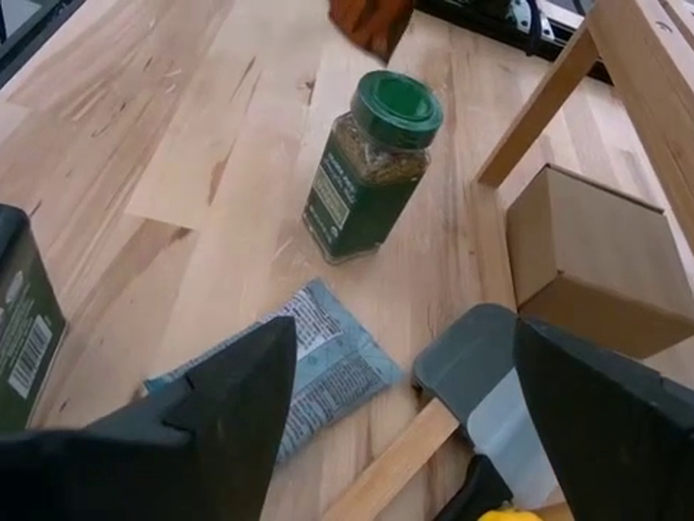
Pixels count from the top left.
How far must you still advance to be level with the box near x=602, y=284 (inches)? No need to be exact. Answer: Approximately 6 in
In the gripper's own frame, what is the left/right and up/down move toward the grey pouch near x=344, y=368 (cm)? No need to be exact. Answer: Left 2 cm, then down 8 cm
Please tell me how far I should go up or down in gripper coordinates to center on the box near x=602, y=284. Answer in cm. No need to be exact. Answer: Down 6 cm
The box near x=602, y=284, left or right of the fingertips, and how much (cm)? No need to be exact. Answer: Right 13 cm
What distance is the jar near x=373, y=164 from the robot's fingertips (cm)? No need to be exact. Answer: Approximately 14 cm
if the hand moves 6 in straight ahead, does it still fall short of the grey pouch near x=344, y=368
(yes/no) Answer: No
